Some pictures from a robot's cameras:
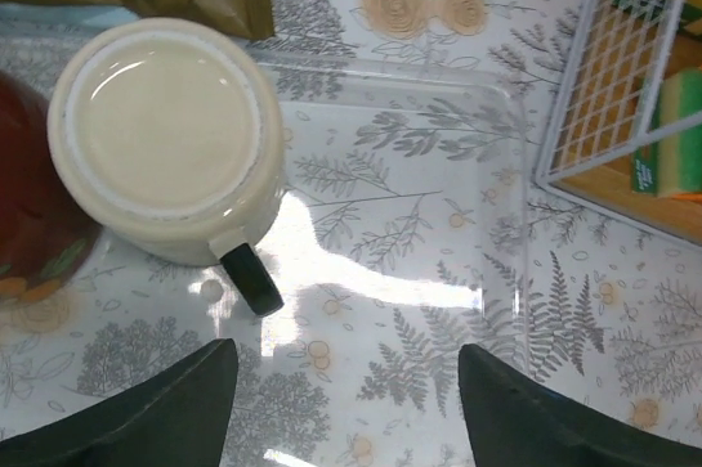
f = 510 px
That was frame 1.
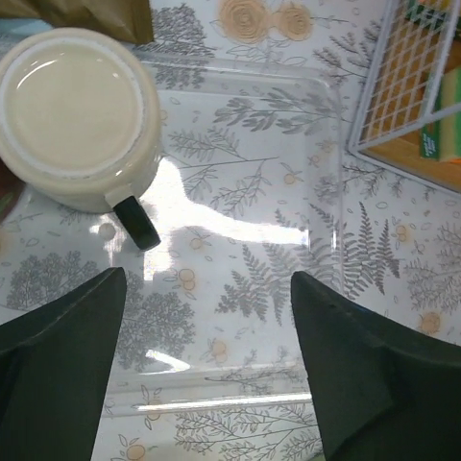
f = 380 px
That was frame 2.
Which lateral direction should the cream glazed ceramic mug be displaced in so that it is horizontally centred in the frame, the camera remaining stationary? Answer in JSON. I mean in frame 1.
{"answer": "right"}

